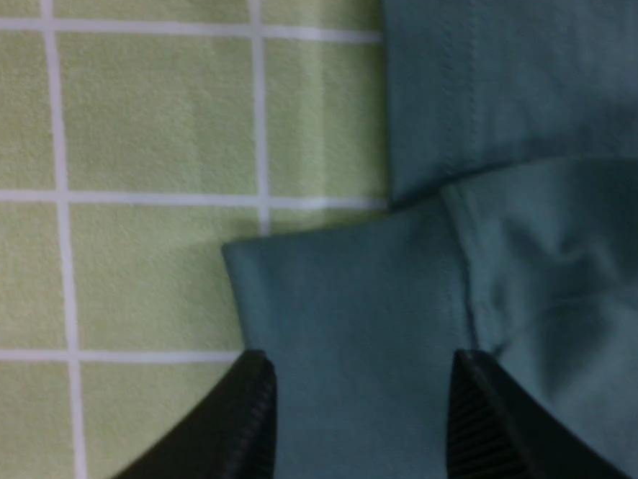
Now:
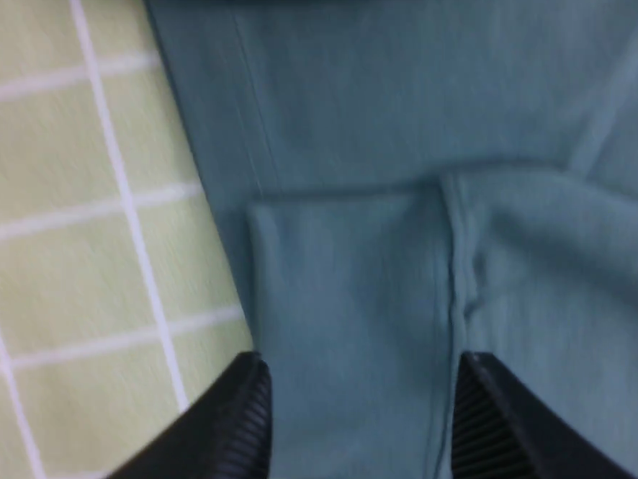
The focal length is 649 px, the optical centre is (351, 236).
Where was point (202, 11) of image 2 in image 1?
out of view
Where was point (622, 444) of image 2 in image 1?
out of view
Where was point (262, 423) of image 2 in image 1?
on the gripper
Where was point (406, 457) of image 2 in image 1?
out of view
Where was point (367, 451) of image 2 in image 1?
out of view
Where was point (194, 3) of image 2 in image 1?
out of view
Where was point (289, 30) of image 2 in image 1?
out of view
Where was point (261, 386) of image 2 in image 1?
on the gripper
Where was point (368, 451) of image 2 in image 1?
out of view
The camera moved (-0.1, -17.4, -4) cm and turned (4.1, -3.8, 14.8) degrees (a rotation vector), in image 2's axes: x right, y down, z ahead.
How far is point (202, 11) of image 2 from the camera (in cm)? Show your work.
Match in image 1: out of view, so can't triangulate
Depth: about 17.9 cm
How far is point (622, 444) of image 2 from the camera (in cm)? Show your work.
Match in image 1: out of view, so can't triangulate
Depth: about 19.1 cm
